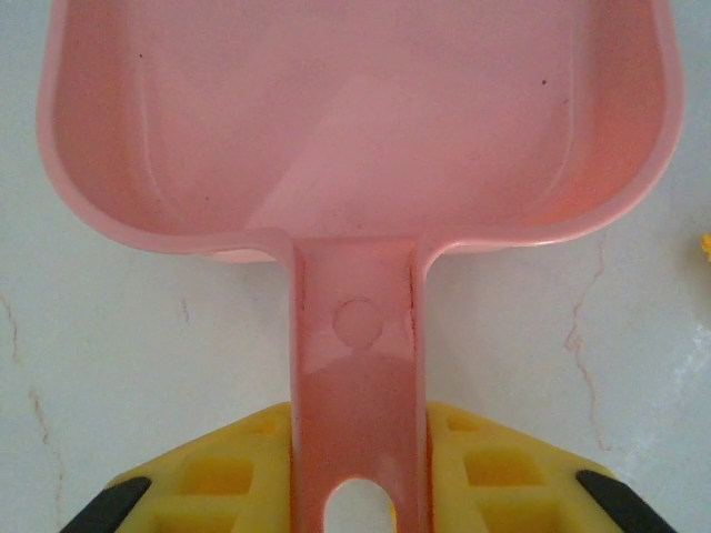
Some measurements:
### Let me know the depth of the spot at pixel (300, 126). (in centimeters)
From the viewpoint of this photo, the spot at pixel (300, 126) is 12.4 cm away.

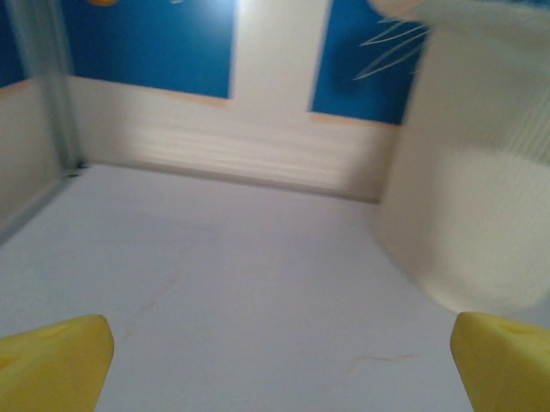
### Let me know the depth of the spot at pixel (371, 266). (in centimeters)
From the viewpoint of this photo, the spot at pixel (371, 266) is 44.2 cm away.

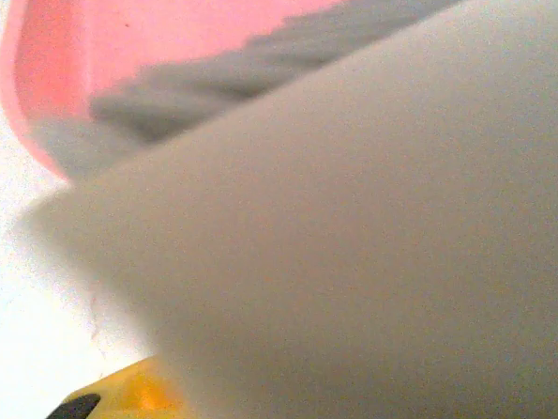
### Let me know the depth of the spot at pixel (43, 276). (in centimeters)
From the viewpoint of this photo, the spot at pixel (43, 276) is 11.5 cm away.

